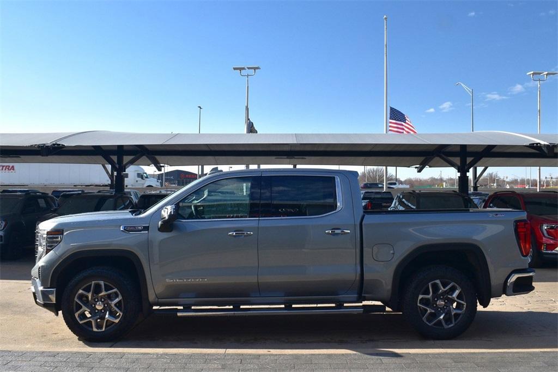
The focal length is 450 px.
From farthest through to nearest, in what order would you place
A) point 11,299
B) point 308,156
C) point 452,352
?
point 308,156
point 11,299
point 452,352

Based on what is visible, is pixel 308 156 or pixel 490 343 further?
pixel 308 156

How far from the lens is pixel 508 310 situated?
696cm

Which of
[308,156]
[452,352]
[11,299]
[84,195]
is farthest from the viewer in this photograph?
[308,156]

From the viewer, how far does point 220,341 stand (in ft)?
18.1

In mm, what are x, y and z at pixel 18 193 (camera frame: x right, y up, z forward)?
(-7512, -220, 12969)

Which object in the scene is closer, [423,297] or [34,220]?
[423,297]

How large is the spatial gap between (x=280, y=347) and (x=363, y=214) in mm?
1831

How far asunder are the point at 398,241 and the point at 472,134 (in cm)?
882

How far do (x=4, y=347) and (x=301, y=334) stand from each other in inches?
140

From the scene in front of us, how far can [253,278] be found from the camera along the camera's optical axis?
17.0 feet

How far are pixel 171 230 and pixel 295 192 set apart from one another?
151cm

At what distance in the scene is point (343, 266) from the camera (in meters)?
5.20

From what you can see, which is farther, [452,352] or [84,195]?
[84,195]

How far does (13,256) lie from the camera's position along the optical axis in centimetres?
1144

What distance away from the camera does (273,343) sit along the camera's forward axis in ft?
17.7

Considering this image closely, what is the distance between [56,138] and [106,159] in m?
3.33

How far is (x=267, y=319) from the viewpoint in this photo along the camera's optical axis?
21.1ft

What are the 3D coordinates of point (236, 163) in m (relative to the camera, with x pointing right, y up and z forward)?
(-1.66, 0.88, 17.66)

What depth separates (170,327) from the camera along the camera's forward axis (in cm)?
617

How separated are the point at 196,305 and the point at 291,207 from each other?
5.24ft

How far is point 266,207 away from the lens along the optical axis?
5.34 metres

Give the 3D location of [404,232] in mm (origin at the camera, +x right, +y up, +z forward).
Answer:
(1454, -539, 5234)
